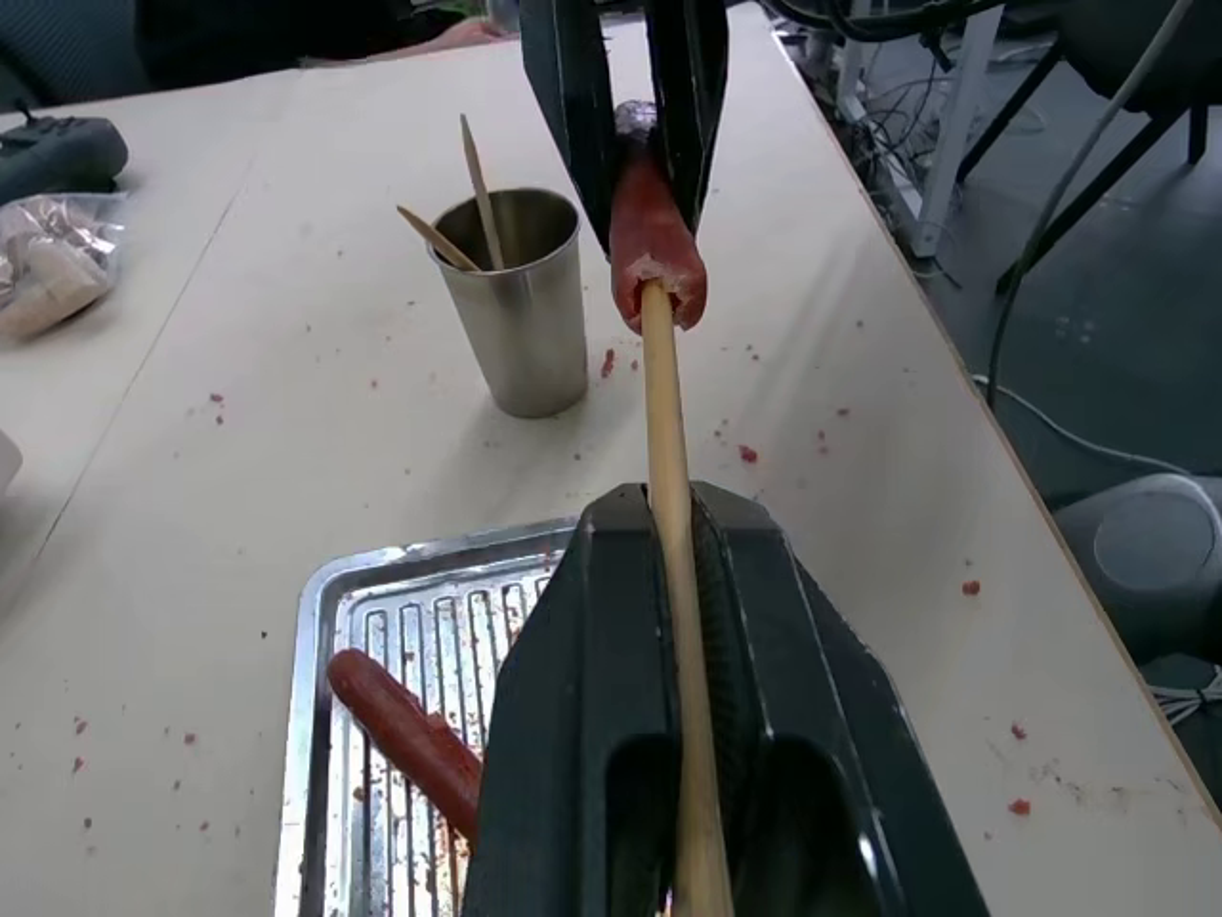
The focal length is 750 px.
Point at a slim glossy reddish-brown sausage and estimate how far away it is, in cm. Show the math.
Pixel: (413, 736)
Opposite edges: (391, 762), (438, 717)
Apparent size = √((438 - 391)² + (762 - 717)²) = 65 px
Actual size ≈ 1.8 cm
Depth = focal length × actual size / apparent size = 750 × 1.8 / 65 = 20.8 cm
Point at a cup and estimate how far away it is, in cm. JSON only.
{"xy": [524, 316], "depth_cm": 28.9}
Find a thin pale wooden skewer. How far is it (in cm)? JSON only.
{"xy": [422, 228], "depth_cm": 27.0}
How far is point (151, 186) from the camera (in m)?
0.554
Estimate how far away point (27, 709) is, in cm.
26.5
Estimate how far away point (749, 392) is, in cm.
32.4
